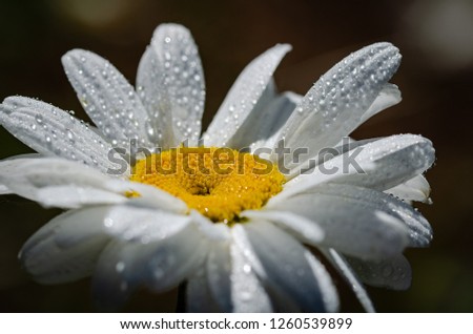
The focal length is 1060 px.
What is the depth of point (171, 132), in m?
0.177
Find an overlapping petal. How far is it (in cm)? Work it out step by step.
Position in the image: (341, 99)
Edge pixels: (288, 162), (394, 46)
Apparent size = sqrt((394 - 288)^2 + (162 - 46)^2) = 157 px
Real size ≈ 2.4 cm
Depth = focal length * real size / apparent size = 1060 * 2.4 / 157 = 16.2 cm
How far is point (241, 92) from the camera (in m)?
0.182
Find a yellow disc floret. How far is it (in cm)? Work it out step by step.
Position in the image: (212, 180)
Edge pixels: (134, 168), (281, 189)
Apparent size = sqrt((281 - 134)^2 + (189 - 168)^2) = 148 px
Real size ≈ 2.3 cm
Depth = focal length * real size / apparent size = 1060 * 2.3 / 148 = 16.5 cm
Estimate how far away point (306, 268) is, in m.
0.136
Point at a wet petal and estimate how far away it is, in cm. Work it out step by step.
Position in the image: (369, 166)
Edge pixels: (274, 197), (434, 151)
Apparent size = sqrt((434 - 274)^2 + (197 - 151)^2) = 166 px
Real size ≈ 2.3 cm
Depth = focal length * real size / apparent size = 1060 * 2.3 / 166 = 14.7 cm
